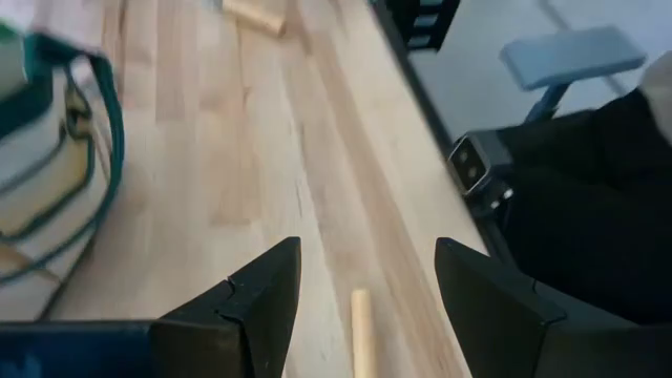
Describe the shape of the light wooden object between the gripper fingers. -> It is a thin, straight rod.
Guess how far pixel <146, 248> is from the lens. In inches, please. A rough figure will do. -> About 11 inches.
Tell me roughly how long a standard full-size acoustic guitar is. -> About one metre
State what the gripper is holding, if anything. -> Nothing; its fingers are open.
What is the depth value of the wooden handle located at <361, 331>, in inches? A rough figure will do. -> About 10 inches.
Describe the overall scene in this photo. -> A pair of black gripper fingers reaches over a light wooden tabletop made of joined strips, with a thin wooden rod near the fingers. At the left is a pale, rounded object with dark green straps or bands, and another short wooden piece lies near the top. Beyond the table's edge on the right are dark fabric, a small black device and a blue-grey flat-topped object, all somewhat blurry.
